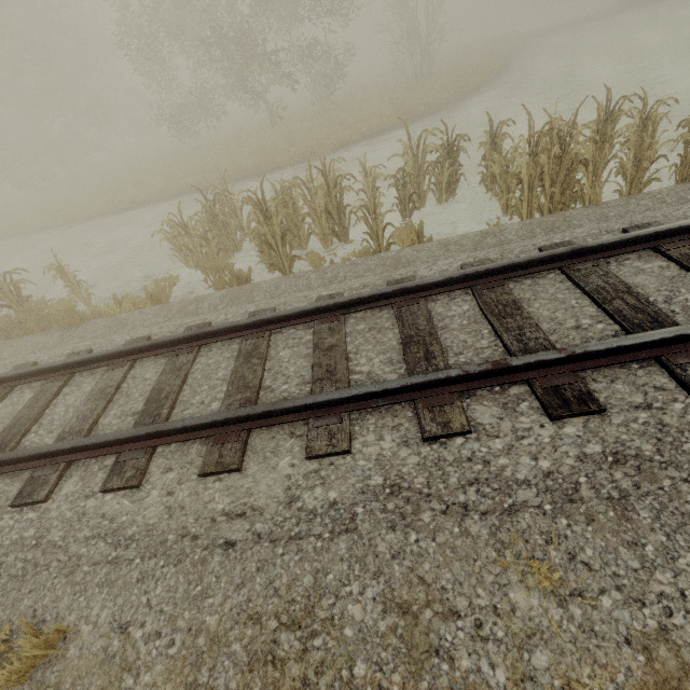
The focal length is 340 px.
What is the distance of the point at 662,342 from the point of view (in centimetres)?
276

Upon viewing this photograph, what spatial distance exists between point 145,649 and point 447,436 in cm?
258

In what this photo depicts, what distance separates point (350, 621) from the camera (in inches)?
85.4

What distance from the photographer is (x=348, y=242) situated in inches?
310

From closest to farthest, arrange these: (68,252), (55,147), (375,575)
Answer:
(375,575) → (68,252) → (55,147)

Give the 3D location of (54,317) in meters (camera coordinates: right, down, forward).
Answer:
(-5.69, -0.54, 6.75)

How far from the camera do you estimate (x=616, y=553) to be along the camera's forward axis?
2.11 metres

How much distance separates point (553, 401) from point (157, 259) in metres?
11.2

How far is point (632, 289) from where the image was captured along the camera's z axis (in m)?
3.45

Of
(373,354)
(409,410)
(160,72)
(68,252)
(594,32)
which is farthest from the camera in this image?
(594,32)

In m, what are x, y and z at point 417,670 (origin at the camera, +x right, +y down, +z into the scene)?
(0.41, 1.84, 1.96)

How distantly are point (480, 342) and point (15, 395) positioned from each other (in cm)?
625

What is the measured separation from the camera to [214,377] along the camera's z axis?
4098 millimetres

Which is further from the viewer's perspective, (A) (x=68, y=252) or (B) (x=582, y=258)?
(A) (x=68, y=252)

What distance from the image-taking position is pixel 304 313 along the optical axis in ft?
14.4

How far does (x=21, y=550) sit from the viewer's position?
3.04 metres

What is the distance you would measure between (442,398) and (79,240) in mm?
17570

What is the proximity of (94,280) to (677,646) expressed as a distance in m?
13.1

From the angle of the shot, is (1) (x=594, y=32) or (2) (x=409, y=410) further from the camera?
(1) (x=594, y=32)

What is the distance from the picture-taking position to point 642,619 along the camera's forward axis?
1.87m

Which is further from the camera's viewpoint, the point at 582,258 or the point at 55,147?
the point at 55,147

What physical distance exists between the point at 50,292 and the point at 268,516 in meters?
11.8
